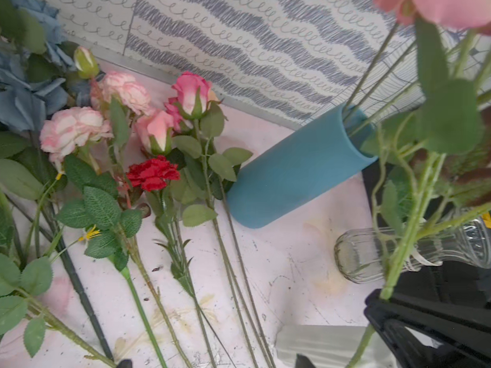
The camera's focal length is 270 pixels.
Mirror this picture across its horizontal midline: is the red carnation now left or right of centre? Left
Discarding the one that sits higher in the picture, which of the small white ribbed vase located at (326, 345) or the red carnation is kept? The small white ribbed vase
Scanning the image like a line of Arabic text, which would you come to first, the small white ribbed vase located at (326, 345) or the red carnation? The small white ribbed vase
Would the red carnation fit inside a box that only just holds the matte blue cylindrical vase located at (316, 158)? Yes
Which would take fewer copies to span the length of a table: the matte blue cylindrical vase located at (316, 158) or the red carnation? The matte blue cylindrical vase
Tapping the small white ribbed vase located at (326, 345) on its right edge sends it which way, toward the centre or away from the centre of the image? Toward the centre
